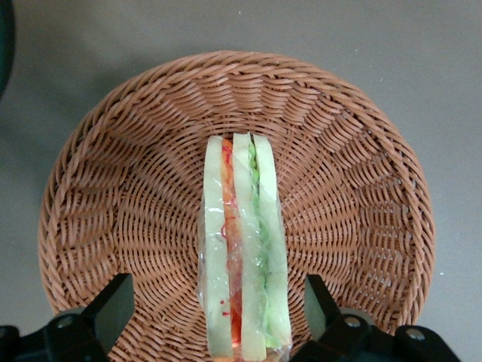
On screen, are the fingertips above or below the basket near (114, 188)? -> Below.
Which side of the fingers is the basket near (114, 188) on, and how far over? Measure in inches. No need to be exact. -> Left by 4 inches.
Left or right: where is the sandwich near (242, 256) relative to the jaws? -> Right.
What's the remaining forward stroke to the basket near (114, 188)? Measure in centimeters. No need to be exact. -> 9 centimeters.
